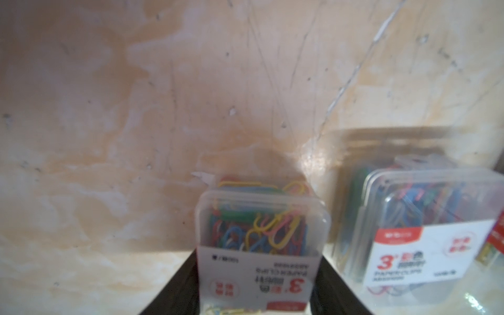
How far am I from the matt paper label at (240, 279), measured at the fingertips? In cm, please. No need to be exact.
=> 2
